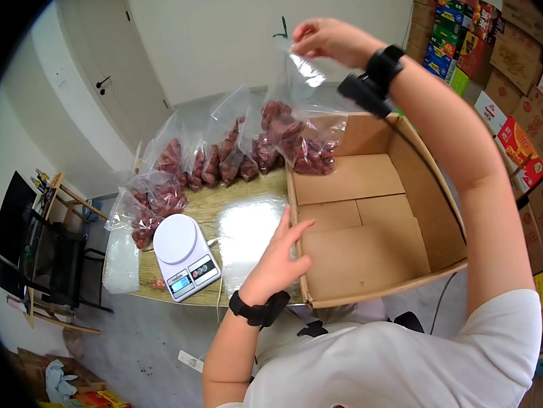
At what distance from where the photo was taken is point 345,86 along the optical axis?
22.3 cm

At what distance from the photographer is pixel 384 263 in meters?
0.416

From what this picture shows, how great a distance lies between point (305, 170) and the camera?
55.3 cm

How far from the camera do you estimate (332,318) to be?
1.785ft

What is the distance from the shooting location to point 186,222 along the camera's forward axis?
0.523 metres

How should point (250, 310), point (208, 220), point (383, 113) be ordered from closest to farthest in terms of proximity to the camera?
point (383, 113), point (250, 310), point (208, 220)

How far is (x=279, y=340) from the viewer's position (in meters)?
0.521

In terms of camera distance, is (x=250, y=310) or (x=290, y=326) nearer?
(x=250, y=310)

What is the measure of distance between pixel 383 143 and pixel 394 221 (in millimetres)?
245

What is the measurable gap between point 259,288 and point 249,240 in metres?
0.212

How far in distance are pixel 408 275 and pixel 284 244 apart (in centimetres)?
33.2

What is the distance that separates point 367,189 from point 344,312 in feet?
1.171

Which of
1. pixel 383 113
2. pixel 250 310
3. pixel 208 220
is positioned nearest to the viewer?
pixel 383 113

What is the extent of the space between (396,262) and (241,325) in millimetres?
369

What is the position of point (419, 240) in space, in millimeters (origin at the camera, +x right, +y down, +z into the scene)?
(369, 90, 422)

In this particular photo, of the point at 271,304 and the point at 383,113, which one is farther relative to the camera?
the point at 271,304

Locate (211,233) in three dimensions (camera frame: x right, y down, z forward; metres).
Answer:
(-0.161, 0.077, 0.536)

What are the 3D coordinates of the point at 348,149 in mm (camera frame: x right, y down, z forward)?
(221, -161, 564)

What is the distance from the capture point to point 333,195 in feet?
1.729

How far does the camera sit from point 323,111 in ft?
1.548

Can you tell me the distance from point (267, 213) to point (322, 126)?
26.0 centimetres

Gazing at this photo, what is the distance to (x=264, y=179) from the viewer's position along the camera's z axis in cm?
59.6
